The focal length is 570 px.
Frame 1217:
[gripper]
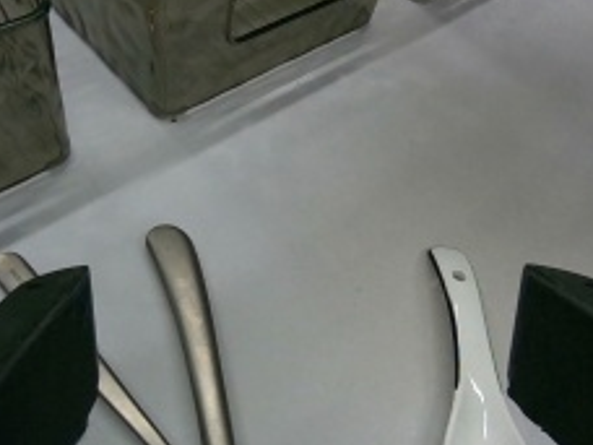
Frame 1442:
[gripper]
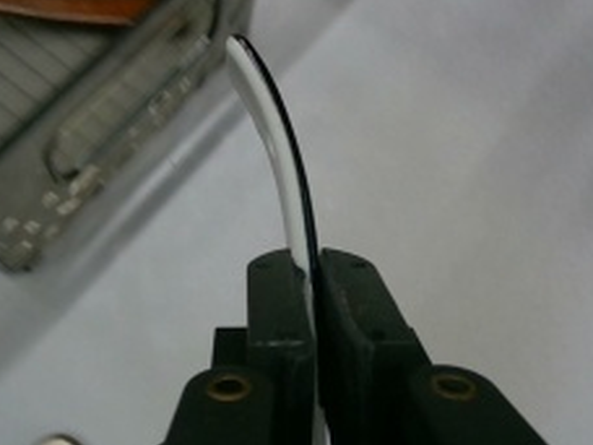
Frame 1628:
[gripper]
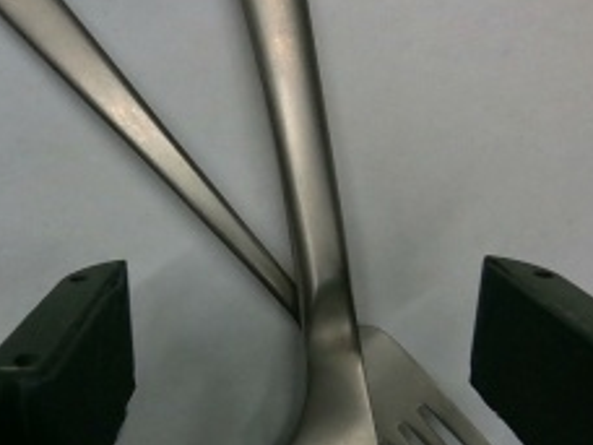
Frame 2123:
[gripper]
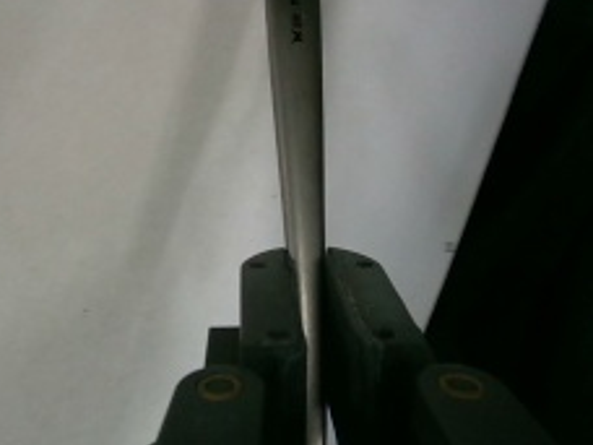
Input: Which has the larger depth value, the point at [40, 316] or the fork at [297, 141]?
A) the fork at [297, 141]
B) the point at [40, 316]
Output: B) the point at [40, 316]
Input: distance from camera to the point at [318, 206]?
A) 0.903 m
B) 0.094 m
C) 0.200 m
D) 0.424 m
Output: B) 0.094 m
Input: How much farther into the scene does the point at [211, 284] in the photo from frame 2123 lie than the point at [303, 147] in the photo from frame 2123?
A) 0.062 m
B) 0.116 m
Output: A) 0.062 m
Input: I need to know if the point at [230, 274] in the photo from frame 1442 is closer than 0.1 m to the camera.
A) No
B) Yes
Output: A) No
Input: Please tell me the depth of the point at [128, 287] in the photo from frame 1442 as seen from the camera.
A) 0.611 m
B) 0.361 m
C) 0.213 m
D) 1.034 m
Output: C) 0.213 m
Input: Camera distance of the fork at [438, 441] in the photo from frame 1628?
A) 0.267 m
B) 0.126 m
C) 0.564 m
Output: B) 0.126 m
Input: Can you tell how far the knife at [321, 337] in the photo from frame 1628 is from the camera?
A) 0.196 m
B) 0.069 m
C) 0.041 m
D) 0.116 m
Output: D) 0.116 m
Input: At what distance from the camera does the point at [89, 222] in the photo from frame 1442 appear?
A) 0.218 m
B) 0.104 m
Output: A) 0.218 m
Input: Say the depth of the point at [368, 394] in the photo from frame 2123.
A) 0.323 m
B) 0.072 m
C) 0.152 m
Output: B) 0.072 m
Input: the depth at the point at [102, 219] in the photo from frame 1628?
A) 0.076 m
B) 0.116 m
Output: B) 0.116 m
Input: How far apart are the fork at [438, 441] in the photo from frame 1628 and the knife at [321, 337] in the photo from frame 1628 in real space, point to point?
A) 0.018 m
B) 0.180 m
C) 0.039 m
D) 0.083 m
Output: C) 0.039 m
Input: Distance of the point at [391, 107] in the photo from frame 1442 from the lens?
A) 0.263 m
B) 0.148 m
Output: A) 0.263 m
